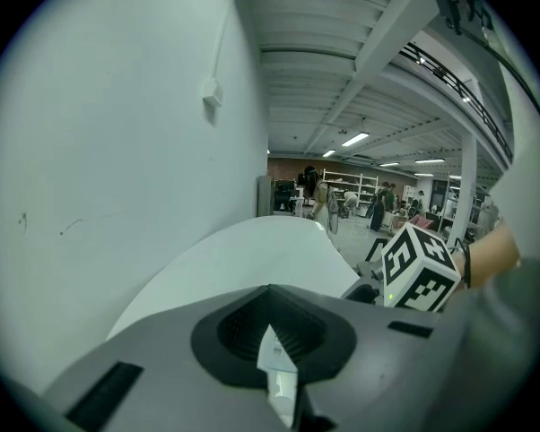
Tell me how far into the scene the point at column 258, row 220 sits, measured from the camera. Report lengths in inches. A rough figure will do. About 32 in
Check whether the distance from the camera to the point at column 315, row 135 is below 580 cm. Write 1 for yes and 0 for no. 1
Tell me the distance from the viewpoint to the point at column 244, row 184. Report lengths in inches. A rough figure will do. About 41 in
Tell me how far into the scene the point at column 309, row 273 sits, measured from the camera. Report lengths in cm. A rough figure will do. About 35 cm
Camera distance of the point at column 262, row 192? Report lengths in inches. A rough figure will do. About 60 in
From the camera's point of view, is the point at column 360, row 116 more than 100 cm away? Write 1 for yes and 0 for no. 1
